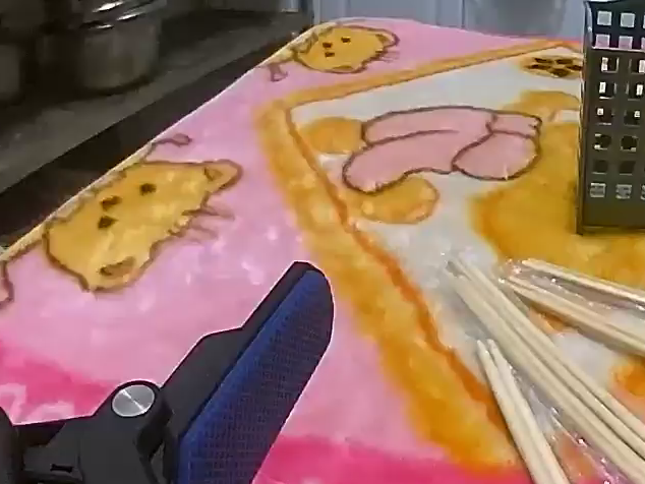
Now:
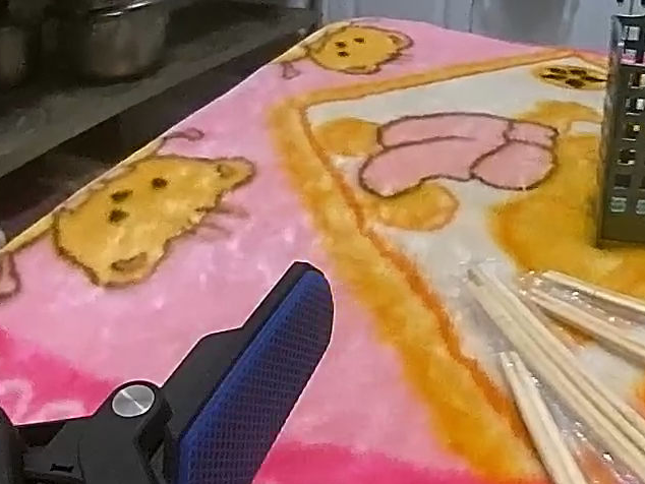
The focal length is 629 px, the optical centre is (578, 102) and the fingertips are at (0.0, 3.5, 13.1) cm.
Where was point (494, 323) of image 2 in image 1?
[472, 312]
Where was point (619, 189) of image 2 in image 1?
[598, 174]
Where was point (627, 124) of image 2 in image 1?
[602, 109]
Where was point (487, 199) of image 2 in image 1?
[469, 191]
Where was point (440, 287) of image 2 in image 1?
[419, 278]
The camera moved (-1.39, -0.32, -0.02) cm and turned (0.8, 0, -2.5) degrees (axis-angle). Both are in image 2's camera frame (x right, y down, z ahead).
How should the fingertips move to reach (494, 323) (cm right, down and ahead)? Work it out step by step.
In image 1: (472, 312)
Lens distortion: small
With the camera's turn undone = (472, 312) rotated by (-0.8, 0, 2.5) degrees = (462, 317)
Disparity in x = 462 − 494 = -32 px
Pixels from centre = 462 − 578 = -116 px
Depth = (focal length × move right − pixels from centre × move ahead) / disparity = (629 × (-1.39) − (-116) × (-0.02)) / (-32) = (-874.31 − 2.32) / (-32) = -876.63 / (-32) = 27.4 cm
Right of the camera ≈ -3.9 cm
Down from the camera ≈ 10.1 cm
From the fingertips = (right, down, depth) − fingertips = (-3.9, 10.1, 27.4) − (0.0, 3.5, 13.1) = (-3.9, 6.6, 14.3) cm
Between the fingers? no
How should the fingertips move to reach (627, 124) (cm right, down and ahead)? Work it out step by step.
In image 1: (602, 109)
Lens distortion: small
With the camera's turn undone = (602, 109) rotated by (-0.8, 0, 2.5) degrees = (601, 119)
Disparity in x = 601 − 627 = -26 px
Pixels from centre = 601 − 578 = 23 px
Depth = (focal length × move right − pixels from centre × move ahead) / disparity = (629 × (-1.39) − 23 × (-0.02)) / (-26) = (-874.31 − (-0.46)) / (-26) = -873.85 / (-26) = 33.6 cm
Right of the camera = (x − centre x) × depth / focal length = (627 − 578) × 33.6 / 629 = 2.6 cm
Down from the camera = (y − centre y) × depth / focal length = (124 − 102) × 33.6 / 629 = 1.2 cm
From the fingertips = (right, down, depth) − fingertips = (2.6, 1.2, 33.6) − (0.0, 3.5, 13.1) = (2.6, -2.3, 20.5) cm
Between the fingers? no
